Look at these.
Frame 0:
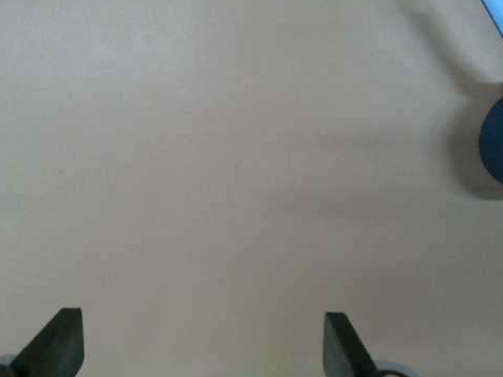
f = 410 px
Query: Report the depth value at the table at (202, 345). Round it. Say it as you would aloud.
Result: seventy centimetres
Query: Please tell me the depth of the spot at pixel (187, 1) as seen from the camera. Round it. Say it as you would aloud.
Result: fifty-six centimetres
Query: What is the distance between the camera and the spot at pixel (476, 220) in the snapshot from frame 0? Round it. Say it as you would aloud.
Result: sixty-six centimetres
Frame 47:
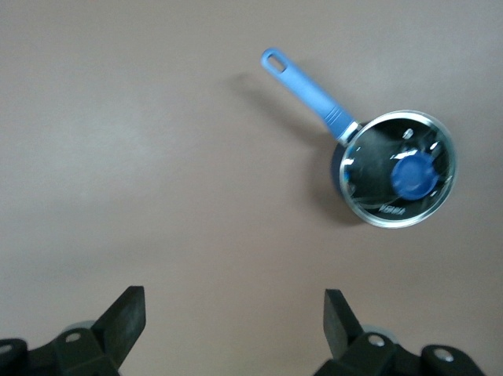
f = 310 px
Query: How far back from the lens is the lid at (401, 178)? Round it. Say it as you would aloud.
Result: forty-one centimetres
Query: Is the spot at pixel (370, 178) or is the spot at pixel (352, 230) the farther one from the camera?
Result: the spot at pixel (352, 230)
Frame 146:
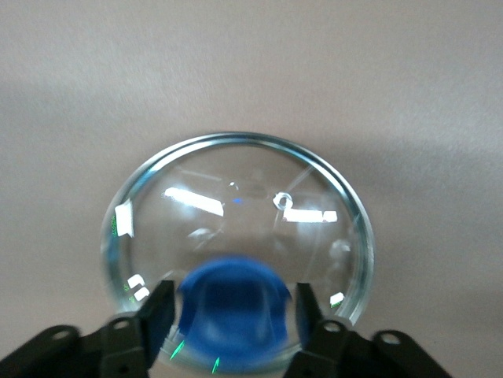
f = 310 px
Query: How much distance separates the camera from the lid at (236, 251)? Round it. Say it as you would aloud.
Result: twenty-one centimetres
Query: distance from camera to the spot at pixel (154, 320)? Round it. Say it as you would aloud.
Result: thirteen centimetres
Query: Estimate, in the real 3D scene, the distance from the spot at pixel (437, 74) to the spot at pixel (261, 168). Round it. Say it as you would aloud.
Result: twelve centimetres
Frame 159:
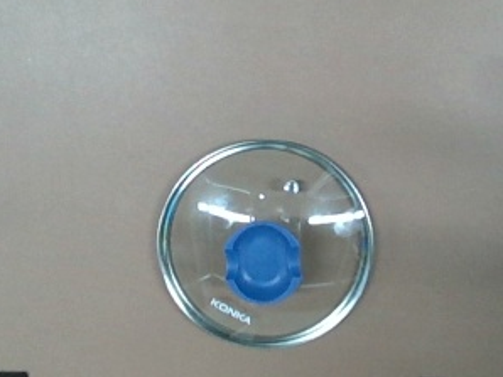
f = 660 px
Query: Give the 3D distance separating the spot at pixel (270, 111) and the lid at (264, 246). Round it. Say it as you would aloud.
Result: eleven centimetres
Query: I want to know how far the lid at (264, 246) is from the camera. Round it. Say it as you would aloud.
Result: forty-eight centimetres
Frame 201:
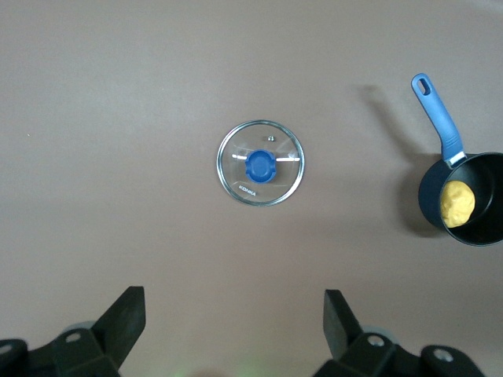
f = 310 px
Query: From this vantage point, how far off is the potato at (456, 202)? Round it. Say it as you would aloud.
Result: fifty-six centimetres
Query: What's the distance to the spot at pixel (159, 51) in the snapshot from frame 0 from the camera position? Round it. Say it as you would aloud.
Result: fifty-eight centimetres
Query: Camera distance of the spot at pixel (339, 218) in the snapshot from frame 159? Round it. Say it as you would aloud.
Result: fifty-three centimetres
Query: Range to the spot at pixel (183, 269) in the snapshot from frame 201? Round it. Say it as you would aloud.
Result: sixty-five centimetres
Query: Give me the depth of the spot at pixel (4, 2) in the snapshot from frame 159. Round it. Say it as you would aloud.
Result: fifty-one centimetres
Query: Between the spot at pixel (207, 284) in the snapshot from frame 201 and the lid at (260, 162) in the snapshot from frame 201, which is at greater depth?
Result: the spot at pixel (207, 284) in the snapshot from frame 201
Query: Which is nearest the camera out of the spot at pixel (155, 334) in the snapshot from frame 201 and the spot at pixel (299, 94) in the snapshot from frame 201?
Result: the spot at pixel (299, 94) in the snapshot from frame 201
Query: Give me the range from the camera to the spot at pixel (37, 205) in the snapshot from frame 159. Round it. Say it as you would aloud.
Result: fifty-four centimetres
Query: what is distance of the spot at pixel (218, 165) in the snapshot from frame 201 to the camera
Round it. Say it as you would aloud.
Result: sixty-one centimetres
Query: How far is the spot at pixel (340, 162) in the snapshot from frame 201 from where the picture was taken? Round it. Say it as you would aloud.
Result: sixty-one centimetres
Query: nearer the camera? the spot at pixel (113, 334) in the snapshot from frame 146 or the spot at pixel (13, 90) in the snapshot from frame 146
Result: the spot at pixel (113, 334) in the snapshot from frame 146
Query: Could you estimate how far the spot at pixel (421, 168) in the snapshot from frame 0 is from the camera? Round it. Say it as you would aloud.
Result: sixty-three centimetres
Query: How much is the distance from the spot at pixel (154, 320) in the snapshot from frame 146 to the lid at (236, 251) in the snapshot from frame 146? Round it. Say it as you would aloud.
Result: nine centimetres
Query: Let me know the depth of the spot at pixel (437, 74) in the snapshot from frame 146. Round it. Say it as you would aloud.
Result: eighteen centimetres
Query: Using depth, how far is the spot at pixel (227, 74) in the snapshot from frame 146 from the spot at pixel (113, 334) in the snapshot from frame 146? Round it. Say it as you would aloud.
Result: fifteen centimetres
